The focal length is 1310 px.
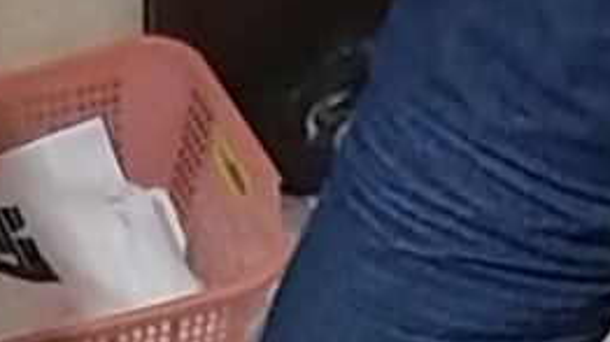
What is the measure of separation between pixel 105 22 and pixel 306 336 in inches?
57.01

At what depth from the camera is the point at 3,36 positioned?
170.1cm

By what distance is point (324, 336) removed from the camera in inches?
16.00

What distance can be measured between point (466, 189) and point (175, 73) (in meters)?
1.276

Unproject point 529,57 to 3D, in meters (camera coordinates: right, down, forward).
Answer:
(0.057, -0.029, 0.343)

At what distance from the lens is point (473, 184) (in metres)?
0.373

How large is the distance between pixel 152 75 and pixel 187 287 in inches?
10.45

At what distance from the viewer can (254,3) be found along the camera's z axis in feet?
6.112

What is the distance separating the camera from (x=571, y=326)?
1.308 ft

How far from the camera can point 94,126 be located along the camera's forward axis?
1.640 metres

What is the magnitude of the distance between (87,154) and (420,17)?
1.291 metres

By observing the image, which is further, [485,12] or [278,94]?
[278,94]

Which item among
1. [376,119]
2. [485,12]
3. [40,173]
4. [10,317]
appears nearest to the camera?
[485,12]

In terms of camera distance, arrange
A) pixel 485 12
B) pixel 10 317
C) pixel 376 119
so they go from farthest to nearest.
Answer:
pixel 10 317 → pixel 376 119 → pixel 485 12

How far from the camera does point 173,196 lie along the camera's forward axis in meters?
1.687

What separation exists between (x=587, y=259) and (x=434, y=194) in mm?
48

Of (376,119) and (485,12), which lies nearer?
(485,12)

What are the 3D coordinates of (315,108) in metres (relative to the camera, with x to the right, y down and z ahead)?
(0.012, -0.078, 1.647)

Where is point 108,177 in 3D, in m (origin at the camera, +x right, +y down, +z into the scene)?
(-0.246, 0.008, 1.625)

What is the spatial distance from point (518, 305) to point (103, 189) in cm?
126.7

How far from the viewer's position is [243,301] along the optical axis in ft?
4.458

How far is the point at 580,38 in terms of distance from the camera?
33.2cm
